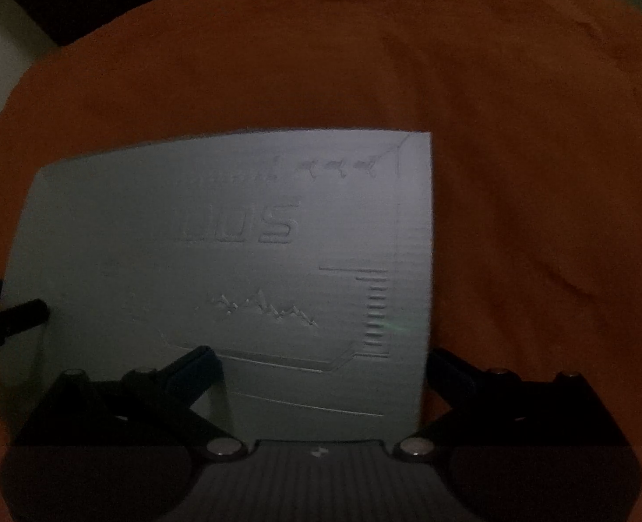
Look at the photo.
Operator: What's the distance to the orange cloth at column 543, row 153 from the camera position?
Robot: 18.7 cm
Operator: Does point column 398, row 50 appear deeper in the image than the board at column 235, row 249?
Robot: yes
Operator: Checking: how far is point column 173, row 158 from my camera right now?
Robot: 14.6 cm
Operator: Can you tell if point column 156, row 81 is closer to the camera than point column 426, row 277?
Robot: no
Operator: How much distance separates the camera from point column 271, row 99?
Robot: 25.1 cm
